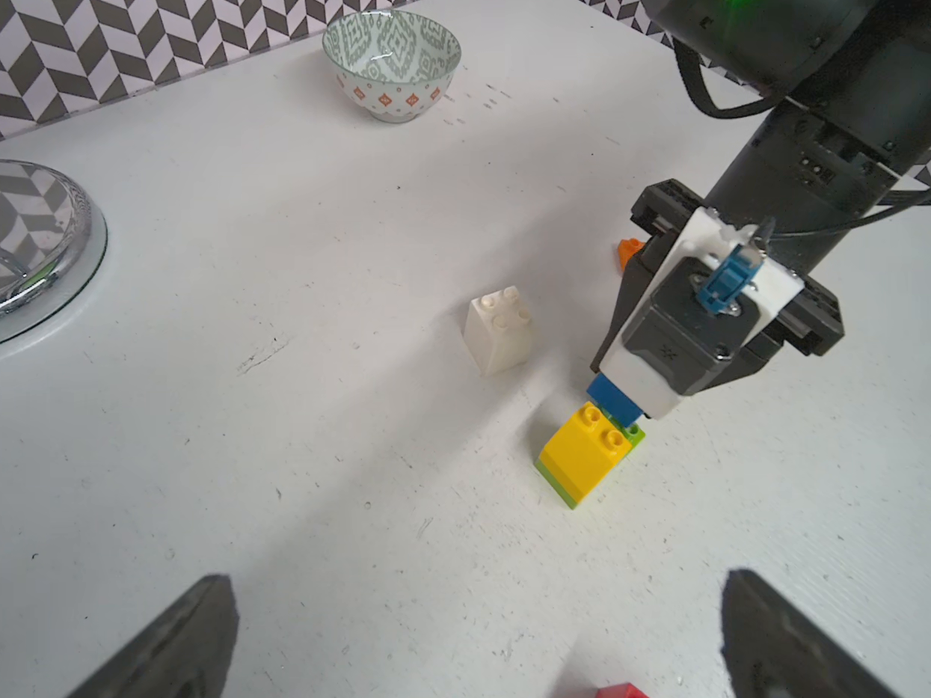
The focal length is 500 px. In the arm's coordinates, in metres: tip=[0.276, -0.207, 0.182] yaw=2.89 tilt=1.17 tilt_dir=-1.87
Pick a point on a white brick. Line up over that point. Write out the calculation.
White brick: at (498, 328)
Where the gripper would land: (410, 673)
Offset right in the picture ≈ 0.045 m
Offset up in the picture ≈ 0.148 m
Picture right, in the arm's axes = (cos(yaw), sin(yaw)) = (cos(2.89), sin(2.89)) = (-0.969, 0.249)
Picture up, in the arm's axes = (-sin(yaw), cos(yaw)) = (-0.249, -0.969)
Move = offset right · picture right + offset up · picture up = 0.045 · (-0.969, 0.249) + 0.148 · (-0.249, -0.969) = (-0.080, -0.132) m
Goal = tip + move = (0.276, -0.207) + (-0.080, -0.132) = (0.196, -0.339) m
Distance to move = √((-0.080)² + (-0.132)²) = 0.154 m
Already lined up (within 0.02 m)? 0.154 ≥ 0.02, so no
